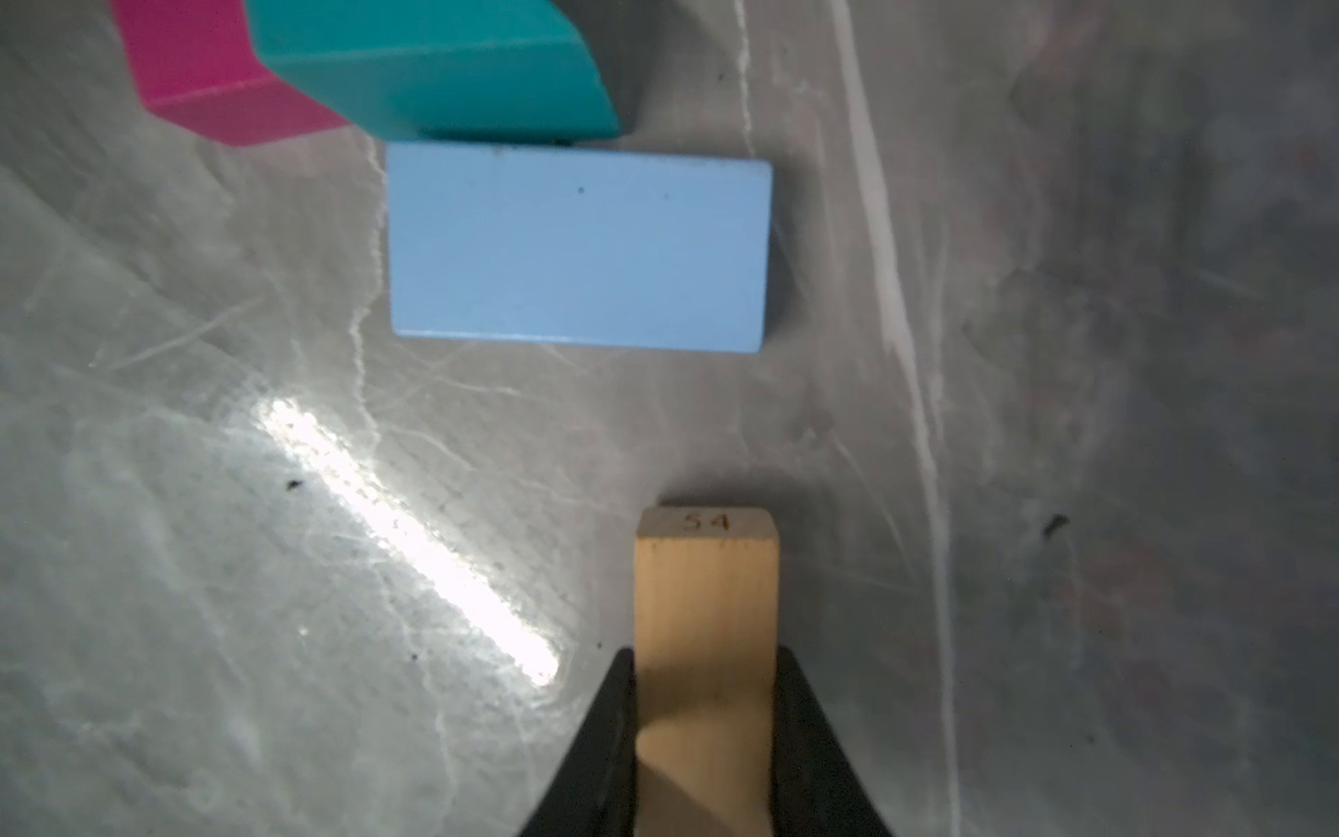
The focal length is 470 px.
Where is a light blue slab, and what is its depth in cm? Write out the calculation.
Position in the image: (546, 245)
Endpoints: (388, 237), (766, 255)
Span in pixels = √((766 - 388)² + (255 - 237)²) = 378 px
Real span ≈ 6.1 cm
Distance from the camera = focal length · real span / span in pixels = 470 · 6.1 / 378 = 7.6 cm
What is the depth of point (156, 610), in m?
0.10
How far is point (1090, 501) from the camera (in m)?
0.10
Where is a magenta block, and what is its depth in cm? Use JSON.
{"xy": [202, 79], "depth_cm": 7.1}
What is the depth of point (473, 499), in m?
0.10
